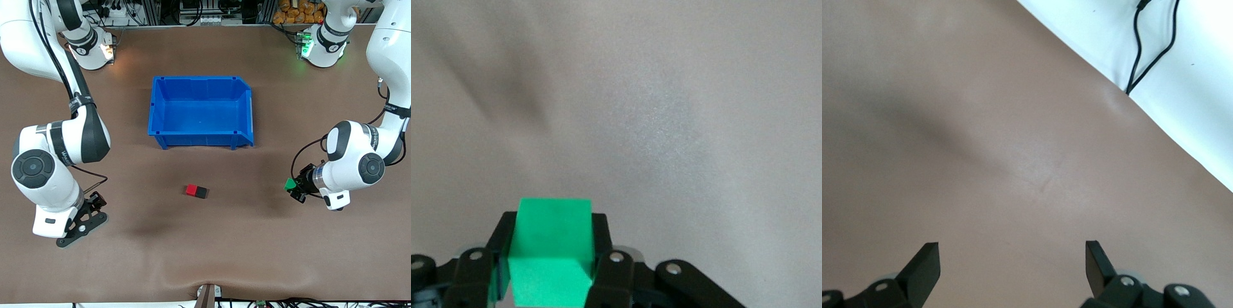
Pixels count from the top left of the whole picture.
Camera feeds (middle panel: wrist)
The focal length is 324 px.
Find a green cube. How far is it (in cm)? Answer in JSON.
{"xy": [551, 253], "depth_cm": 12.5}
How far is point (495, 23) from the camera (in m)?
0.194
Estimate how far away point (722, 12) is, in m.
0.191
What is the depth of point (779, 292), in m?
0.304
